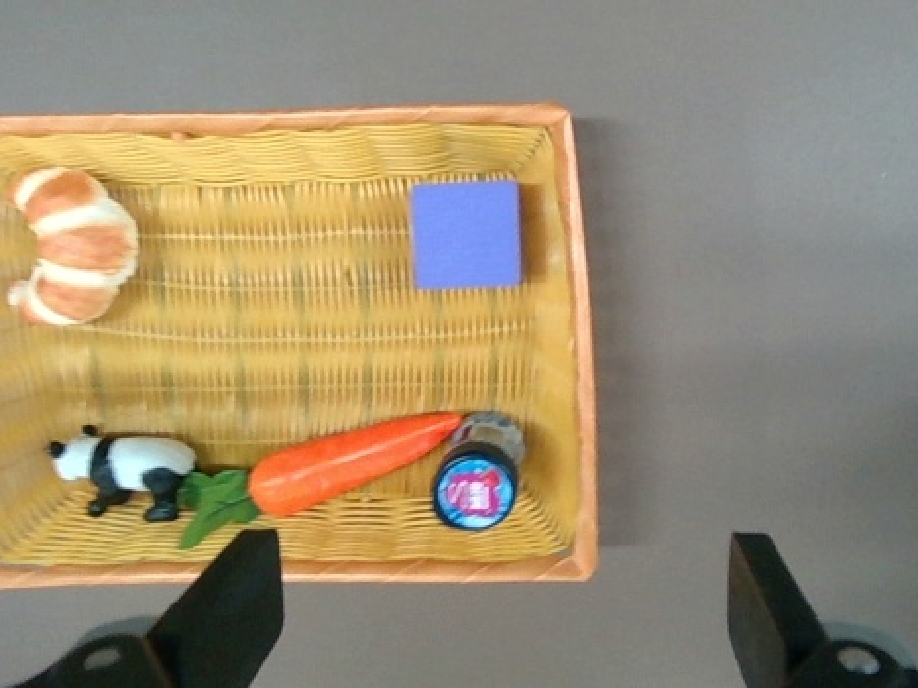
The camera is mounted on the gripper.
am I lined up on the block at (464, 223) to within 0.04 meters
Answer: No.
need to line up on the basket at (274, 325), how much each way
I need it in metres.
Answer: 0.175 left, 0.008 up
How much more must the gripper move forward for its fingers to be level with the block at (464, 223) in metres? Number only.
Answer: 0.280
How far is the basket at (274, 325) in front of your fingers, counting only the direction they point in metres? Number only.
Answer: 0.343
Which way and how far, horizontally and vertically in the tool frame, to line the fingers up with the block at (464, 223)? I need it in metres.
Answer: 0.040 left, 0.076 up
